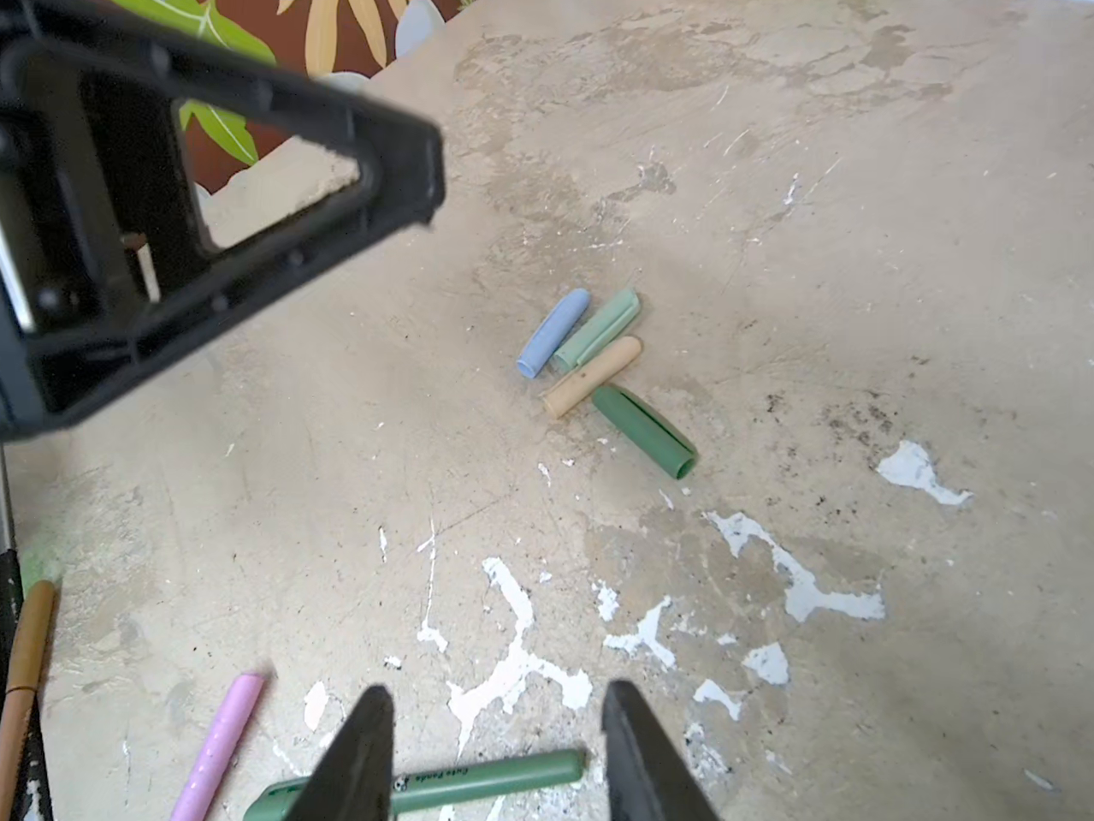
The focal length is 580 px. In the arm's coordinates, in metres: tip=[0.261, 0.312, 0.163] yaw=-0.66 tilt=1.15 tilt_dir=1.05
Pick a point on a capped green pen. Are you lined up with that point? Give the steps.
Capped green pen: pixel (454, 785)
Spot straight below the gripper: (604, 803)
Error right in the image ~ -0.054 m
Error up in the image ~ 0.006 m
Image right, in the arm's axes = (cos(yaw), sin(yaw)) = (cos(-0.66), sin(-0.66)) = (0.790, -0.613)
Image up, in the arm's axes = (-sin(yaw), cos(yaw)) = (0.613, 0.790)
Move = error right * image right + error up * image up = -0.054 * (0.790, -0.613) + 0.006 * (0.613, 0.790) = (-0.039, 0.038) m
Target = tip + move = (0.261, 0.312) + (-0.039, 0.038) = (0.222, 0.350) m
Distance to move = sqrt((-0.039)**2 + 0.038**2) = 0.054 m
Lined up (within 0.02 m)? 0.054 >= 0.02, so no
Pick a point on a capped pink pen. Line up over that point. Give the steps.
Capped pink pen: pixel (204, 777)
Spot straight below the gripper: (604, 803)
Error right in the image ~ -0.167 m
Error up in the image ~ 0.012 m
Image right, in the arm's axes = (cos(yaw), sin(yaw)) = (cos(-0.66), sin(-0.66)) = (0.790, -0.613)
Image up, in the arm's axes = (-sin(yaw), cos(yaw)) = (0.613, 0.790)
Move = error right * image right + error up * image up = -0.167 * (0.790, -0.613) + 0.012 * (0.613, 0.790) = (-0.125, 0.112) m
Target = tip + move = (0.261, 0.312) + (-0.125, 0.112) = (0.136, 0.424) m
Distance to move = sqrt((-0.125)**2 + 0.112**2) = 0.168 m
Already lined up (within 0.02 m)? 0.168 >= 0.02, so no
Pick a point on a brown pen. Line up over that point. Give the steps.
Brown pen: pixel (15, 730)
Spot straight below the gripper: (604, 803)
Error right in the image ~ -0.288 m
Error up in the image ~ 0.035 m
Image right, in the arm's axes = (cos(yaw), sin(yaw)) = (cos(-0.66), sin(-0.66)) = (0.790, -0.613)
Image up, in the arm's axes = (-sin(yaw), cos(yaw)) = (0.613, 0.790)
Move = error right * image right + error up * image up = -0.288 * (0.790, -0.613) + 0.035 * (0.613, 0.790) = (-0.206, 0.204) m
Target = tip + move = (0.261, 0.312) + (-0.206, 0.204) = (0.055, 0.516) m
Distance to move = sqrt((-0.206)**2 + 0.204**2) = 0.290 m
Already lined up (within 0.02 m)? 0.290 >= 0.02, so no
